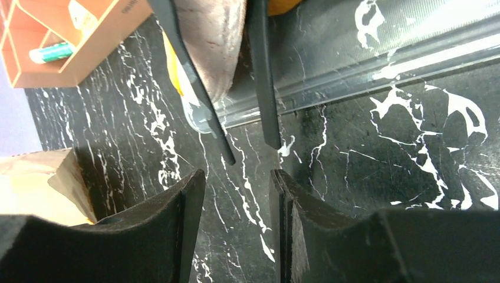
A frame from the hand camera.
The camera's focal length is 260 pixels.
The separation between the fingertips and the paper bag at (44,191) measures 13.1 inches.
